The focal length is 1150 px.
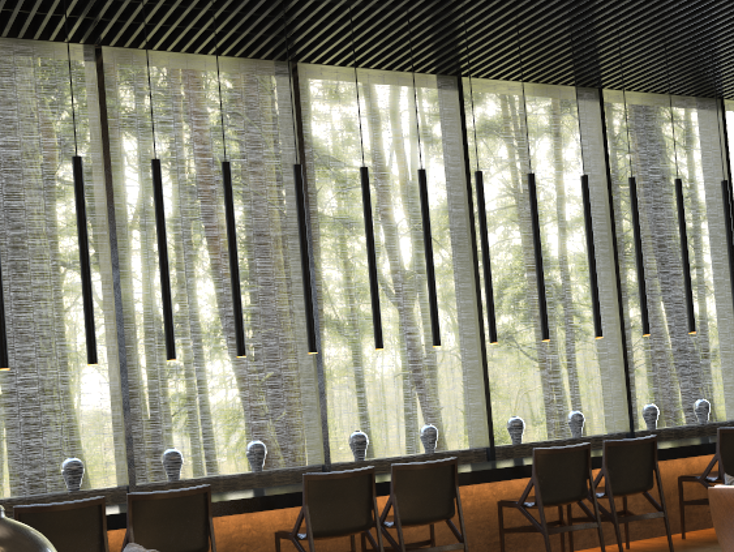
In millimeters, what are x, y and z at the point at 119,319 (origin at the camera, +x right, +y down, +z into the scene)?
(-1745, 314, 8376)

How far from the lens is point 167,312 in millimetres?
7312

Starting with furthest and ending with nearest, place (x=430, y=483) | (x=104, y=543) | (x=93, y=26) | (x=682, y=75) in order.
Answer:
(x=682, y=75) > (x=93, y=26) > (x=430, y=483) > (x=104, y=543)

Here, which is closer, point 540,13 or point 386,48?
point 540,13

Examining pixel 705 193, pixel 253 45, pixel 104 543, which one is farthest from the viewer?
pixel 705 193

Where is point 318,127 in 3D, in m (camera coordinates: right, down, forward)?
(-0.37, -1.17, 9.36)

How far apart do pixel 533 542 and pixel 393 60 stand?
394 centimetres

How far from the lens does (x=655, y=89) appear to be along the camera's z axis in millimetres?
10707

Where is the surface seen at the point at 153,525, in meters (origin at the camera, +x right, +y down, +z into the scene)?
(-1.16, 1.35, 6.29)

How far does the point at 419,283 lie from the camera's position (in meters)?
24.4

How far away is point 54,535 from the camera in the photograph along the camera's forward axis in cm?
606

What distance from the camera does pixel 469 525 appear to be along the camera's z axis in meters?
7.98

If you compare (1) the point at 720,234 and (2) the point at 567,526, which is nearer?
(2) the point at 567,526

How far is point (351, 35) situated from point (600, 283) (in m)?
3.25

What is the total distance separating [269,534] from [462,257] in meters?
3.43

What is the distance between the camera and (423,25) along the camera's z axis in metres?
8.70

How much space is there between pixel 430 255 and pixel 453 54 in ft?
6.54

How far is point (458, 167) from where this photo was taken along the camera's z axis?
32.4 feet

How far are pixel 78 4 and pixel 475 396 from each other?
14.1ft

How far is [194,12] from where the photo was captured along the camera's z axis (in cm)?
818

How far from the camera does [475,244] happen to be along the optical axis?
9.76 meters

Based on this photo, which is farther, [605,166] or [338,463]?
[605,166]

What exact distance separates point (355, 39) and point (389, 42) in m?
0.30
